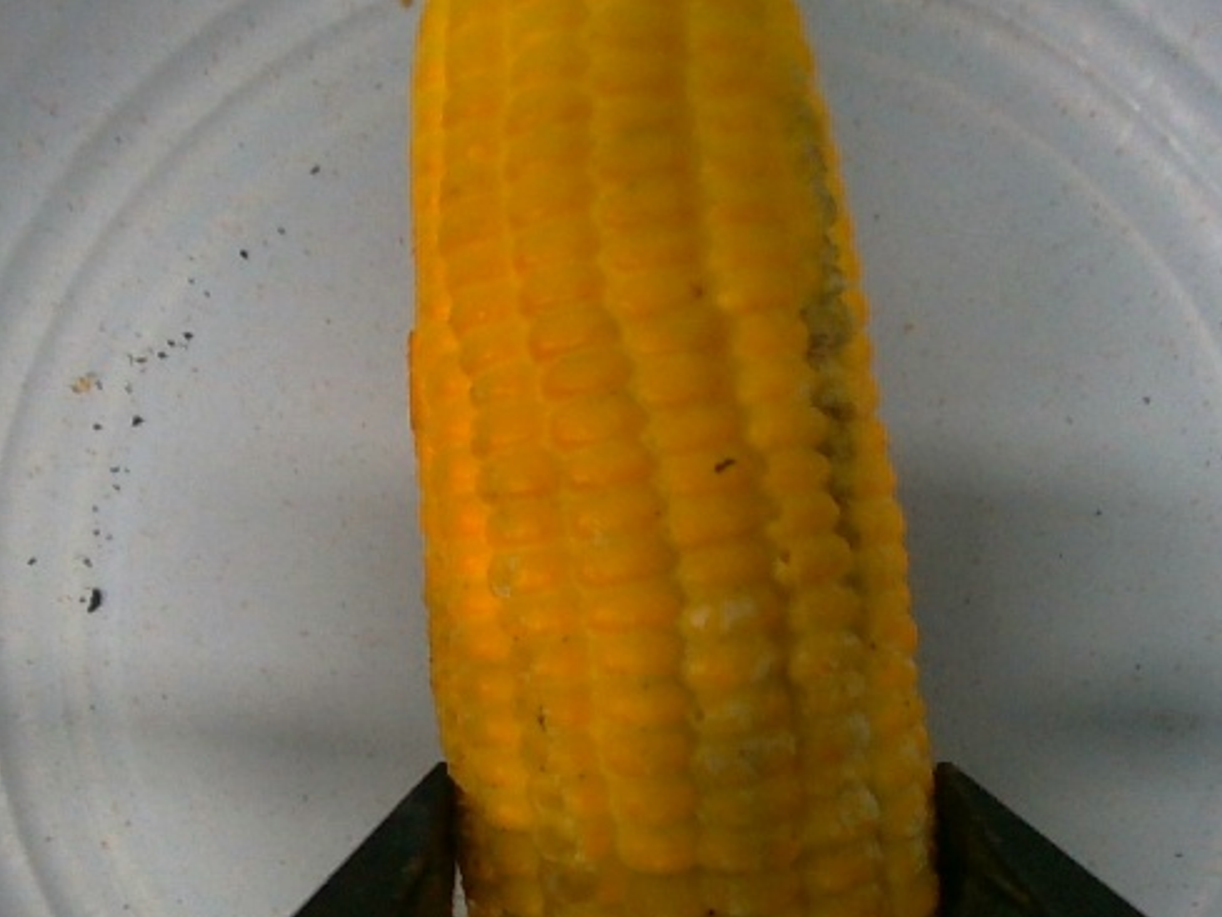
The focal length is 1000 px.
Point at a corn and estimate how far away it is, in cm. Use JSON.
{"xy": [670, 605], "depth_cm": 7.5}
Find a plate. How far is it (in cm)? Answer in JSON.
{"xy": [108, 680], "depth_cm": 12.6}
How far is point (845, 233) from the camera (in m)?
0.08
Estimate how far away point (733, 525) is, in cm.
7.5
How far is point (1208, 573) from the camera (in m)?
0.13
